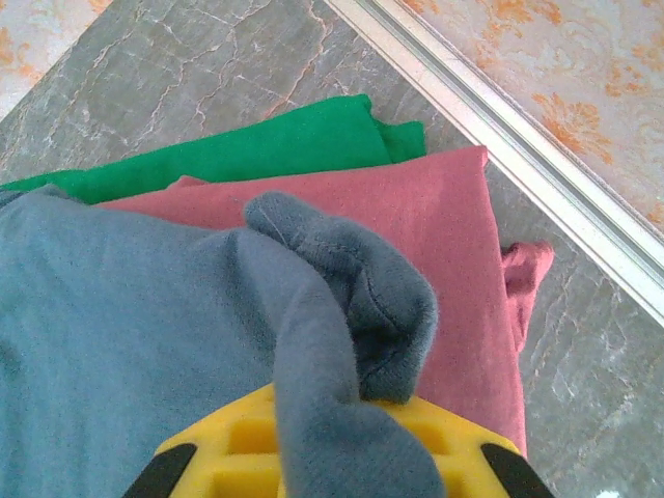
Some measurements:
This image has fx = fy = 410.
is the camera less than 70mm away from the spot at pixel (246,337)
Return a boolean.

false

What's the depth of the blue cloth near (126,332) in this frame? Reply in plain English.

In this image, the depth of the blue cloth near (126,332) is roughly 156mm.

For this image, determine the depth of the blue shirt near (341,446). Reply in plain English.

The blue shirt near (341,446) is at a depth of 58mm.

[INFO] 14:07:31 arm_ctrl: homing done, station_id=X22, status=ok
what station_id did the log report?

X22

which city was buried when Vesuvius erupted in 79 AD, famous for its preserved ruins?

Pompeii was buried by the eruption of Vesuvius.

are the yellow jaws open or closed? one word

closed

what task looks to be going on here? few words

handling folded cloths

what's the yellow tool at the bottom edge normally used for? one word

grasping

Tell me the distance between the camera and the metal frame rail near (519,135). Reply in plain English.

Judging by eye, the metal frame rail near (519,135) is 220mm from the camera.

